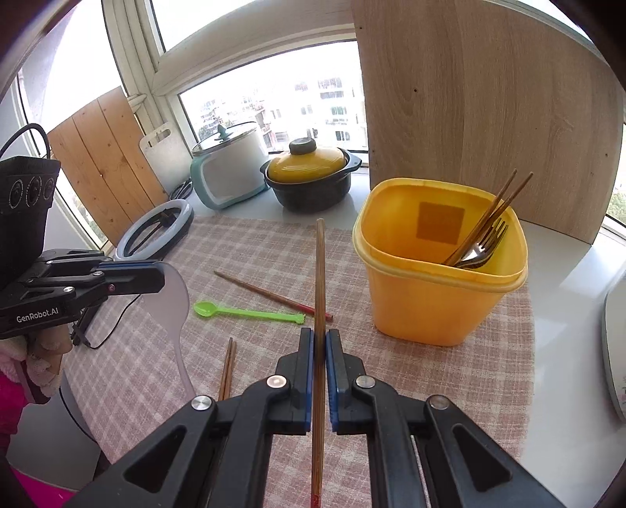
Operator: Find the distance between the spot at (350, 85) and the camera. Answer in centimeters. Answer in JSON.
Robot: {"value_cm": 41.6}
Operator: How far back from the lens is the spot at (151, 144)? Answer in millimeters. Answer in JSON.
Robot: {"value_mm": 537}
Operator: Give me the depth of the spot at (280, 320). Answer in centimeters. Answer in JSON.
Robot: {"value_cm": 30.5}
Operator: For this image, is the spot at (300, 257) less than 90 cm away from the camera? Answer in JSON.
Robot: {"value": true}
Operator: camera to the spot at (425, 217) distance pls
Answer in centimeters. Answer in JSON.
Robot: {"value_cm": 23.3}
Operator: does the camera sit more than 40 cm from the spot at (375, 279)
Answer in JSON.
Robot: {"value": false}
